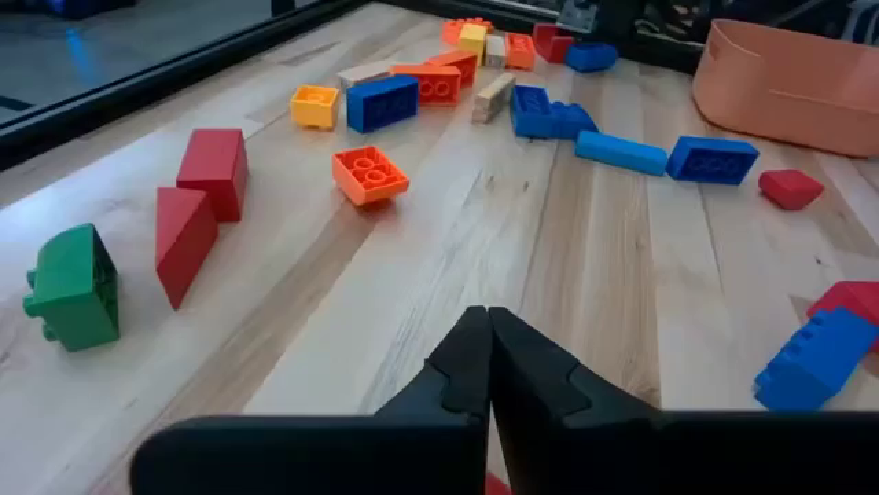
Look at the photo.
Are the gripper fingertips closer than 100 millimetres to the small green block at column 72, row 279? -> no
how far forward along the tool axis is the short red block at column 791, row 190 relative to the finger tips
Use mm. Answer in a sentence. -> Depth-wise, along the approach, the short red block at column 791, row 190 lies in front of the fingers by 241 millimetres.
left or right of the gripper, the short red block at column 791, row 190? Answer in a sentence. -> Aligning the TCP with the short red block at column 791, row 190 requires a shift to the right.
